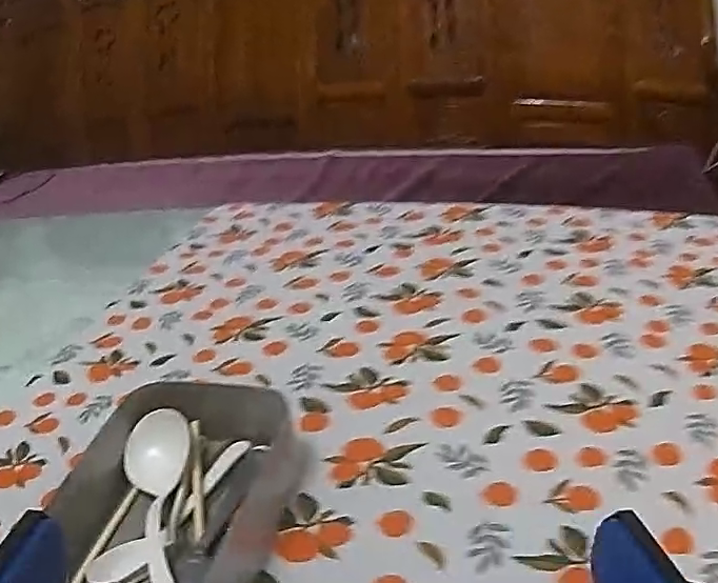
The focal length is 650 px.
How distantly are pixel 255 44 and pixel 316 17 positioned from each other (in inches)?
6.63

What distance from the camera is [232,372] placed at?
53.4cm

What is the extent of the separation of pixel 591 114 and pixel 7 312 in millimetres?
1150

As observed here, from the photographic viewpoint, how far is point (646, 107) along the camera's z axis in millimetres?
1233

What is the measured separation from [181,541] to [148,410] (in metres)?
0.107

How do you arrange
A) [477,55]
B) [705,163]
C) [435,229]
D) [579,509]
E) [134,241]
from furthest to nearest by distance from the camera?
1. [477,55]
2. [705,163]
3. [134,241]
4. [435,229]
5. [579,509]

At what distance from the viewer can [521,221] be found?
733mm

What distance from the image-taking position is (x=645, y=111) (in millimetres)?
1235

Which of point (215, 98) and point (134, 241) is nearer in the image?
point (134, 241)

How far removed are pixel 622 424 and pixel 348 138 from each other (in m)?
1.152

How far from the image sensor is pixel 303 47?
144.7cm

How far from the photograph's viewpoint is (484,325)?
1.813 ft

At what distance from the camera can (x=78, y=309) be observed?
2.225 feet

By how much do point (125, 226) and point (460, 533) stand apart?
2.267 feet

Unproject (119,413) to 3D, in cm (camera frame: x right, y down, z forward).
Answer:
(-16.2, 8.1, 41.3)

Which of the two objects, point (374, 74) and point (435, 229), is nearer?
point (435, 229)

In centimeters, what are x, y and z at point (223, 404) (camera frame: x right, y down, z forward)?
(-9.2, 7.7, 43.2)

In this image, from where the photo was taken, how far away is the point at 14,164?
5.946 ft

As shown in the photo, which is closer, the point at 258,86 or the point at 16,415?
the point at 16,415

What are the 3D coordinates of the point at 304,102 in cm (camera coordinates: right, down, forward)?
(-12.4, -44.5, 147.8)

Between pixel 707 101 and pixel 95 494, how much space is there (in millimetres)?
1323

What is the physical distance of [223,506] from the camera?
1.270ft

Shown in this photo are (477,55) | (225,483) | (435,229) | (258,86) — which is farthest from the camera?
(258,86)
